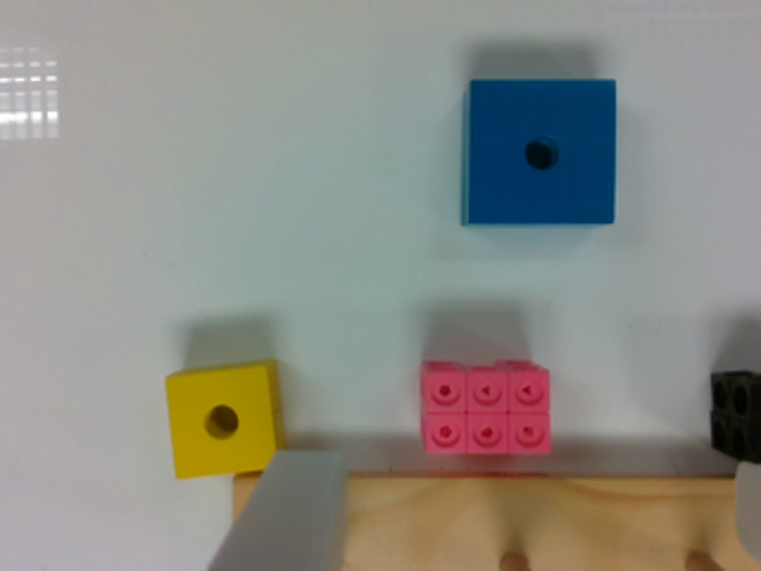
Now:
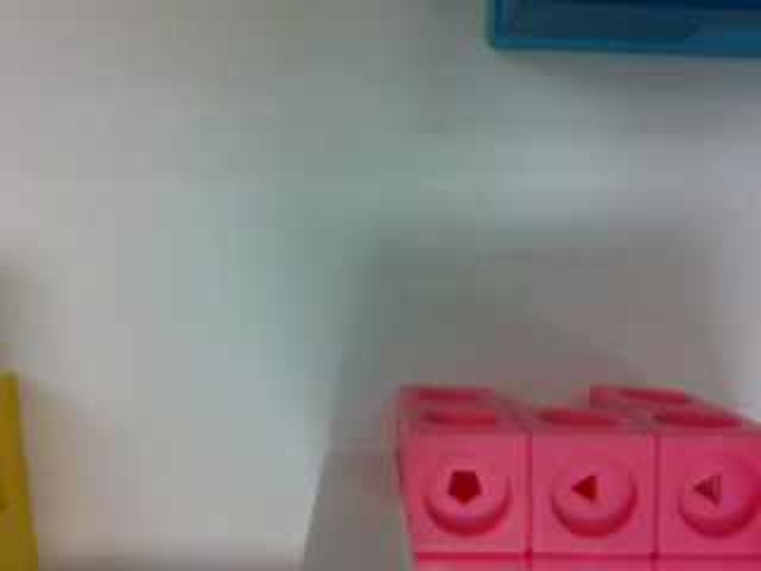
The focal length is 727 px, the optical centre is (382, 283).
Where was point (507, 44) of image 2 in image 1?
[468, 226]
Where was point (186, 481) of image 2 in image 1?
[344, 401]
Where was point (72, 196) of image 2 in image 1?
[298, 288]
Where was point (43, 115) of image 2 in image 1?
[287, 257]
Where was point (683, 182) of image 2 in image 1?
[541, 277]
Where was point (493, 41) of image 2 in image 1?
[463, 224]
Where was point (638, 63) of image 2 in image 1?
[521, 230]
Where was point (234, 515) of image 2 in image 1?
[363, 414]
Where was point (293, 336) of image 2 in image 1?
[385, 342]
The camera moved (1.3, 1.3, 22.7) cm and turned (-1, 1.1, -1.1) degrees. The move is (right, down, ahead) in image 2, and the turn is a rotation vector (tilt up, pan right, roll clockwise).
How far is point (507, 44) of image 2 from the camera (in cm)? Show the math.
In image 1: (468, 226)
Lens distortion: small
With the camera's turn undone = (468, 226) rotated by (1, -1.1, 1.1) degrees = (455, 215)
Parallax in y = 215 - 44 = 171 px
Pixels from centre = 215 - 283 = -68 px
Depth = (focal length * move down - pixels from centre * move ahead) / parallax = (727 * 1.3 - (-68) * 22.7) / 171 = (945.1 - (-1543.6)) / 171 = 2488.7 / 171 = 14.6 cm
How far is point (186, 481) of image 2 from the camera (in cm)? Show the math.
In image 1: (344, 401)
Lens distortion: small
With the camera's turn undone = (344, 401) rotated by (1, -1.1, 1.1) degrees = (328, 387)
Parallax in x = 328 - 186 = 142 px
Pixels from centre = 328 - 382 = -54 px
Depth = (focal length * move right - pixels from centre * move ahead) / parallax = (727 * 1.3 - (-54) * 22.7) / 142 = (945.1 - (-1225.8)) / 142 = 2170.9 / 142 = 15.3 cm
